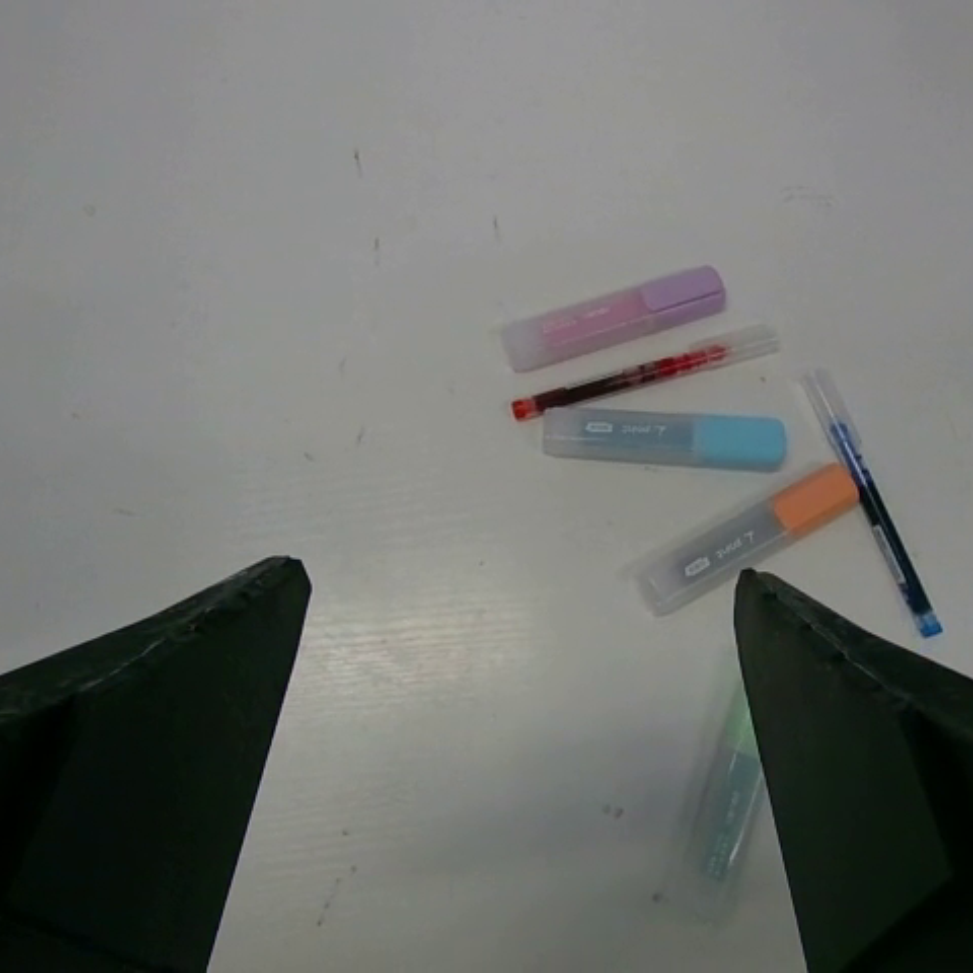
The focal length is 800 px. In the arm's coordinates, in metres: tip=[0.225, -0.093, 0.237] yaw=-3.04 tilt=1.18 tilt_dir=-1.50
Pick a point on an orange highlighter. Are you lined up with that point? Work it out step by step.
Orange highlighter: pixel (761, 528)
Going straight down, the gripper lands at: (501, 673)
Gap right in the image ≈ 0.120 m
Gap up in the image ≈ 0.067 m
Image right, in the arm's axes = (cos(yaw), sin(yaw)) = (cos(-3.04), sin(-3.04)) = (-0.995, -0.101)
Image up, in the arm's axes = (-sin(yaw), cos(yaw)) = (0.101, -0.995)
Move = gap right * image right + gap up * image up = 0.120 * (-0.995, -0.101) + 0.067 * (0.101, -0.995) = (-0.113, -0.079) m
Goal = tip + move = (0.225, -0.093) + (-0.113, -0.079) = (0.112, -0.172) m
Length of the move = sqrt((-0.113)^2 + (-0.079)^2) = 0.138 m
Lined up (within 0.02 m)? 0.138 >= 0.02, so no
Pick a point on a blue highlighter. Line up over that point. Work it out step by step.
Blue highlighter: pixel (576, 434)
Going straight down, the gripper lands at: (501, 673)
Gap right in the image ≈ 0.033 m
Gap up in the image ≈ 0.111 m
Image right, in the arm's axes = (cos(yaw), sin(yaw)) = (cos(-3.04), sin(-3.04)) = (-0.995, -0.101)
Image up, in the arm's axes = (-sin(yaw), cos(yaw)) = (0.101, -0.995)
Move = gap right * image right + gap up * image up = 0.033 * (-0.995, -0.101) + 0.111 * (0.101, -0.995) = (-0.022, -0.114) m
Goal = tip + move = (0.225, -0.093) + (-0.022, -0.114) = (0.203, -0.207) m
Length of the move = sqrt((-0.022)^2 + (-0.114)^2) = 0.116 m
Lined up to begin with (within 0.02 m)? 0.116 >= 0.02, so no
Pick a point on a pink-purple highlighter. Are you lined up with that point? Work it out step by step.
Pink-purple highlighter: pixel (690, 294)
Going straight down, the gripper lands at: (501, 673)
Gap right in the image ≈ 0.090 m
Gap up in the image ≈ 0.187 m
Image right, in the arm's axes = (cos(yaw), sin(yaw)) = (cos(-3.04), sin(-3.04)) = (-0.995, -0.101)
Image up, in the arm's axes = (-sin(yaw), cos(yaw)) = (0.101, -0.995)
Move = gap right * image right + gap up * image up = 0.090 * (-0.995, -0.101) + 0.187 * (0.101, -0.995) = (-0.071, -0.195) m
Goal = tip + move = (0.225, -0.093) + (-0.071, -0.195) = (0.154, -0.288) m
Length of the move = sqrt((-0.071)^2 + (-0.195)^2) = 0.208 m
Lined up (within 0.02 m)? 0.208 >= 0.02, so no
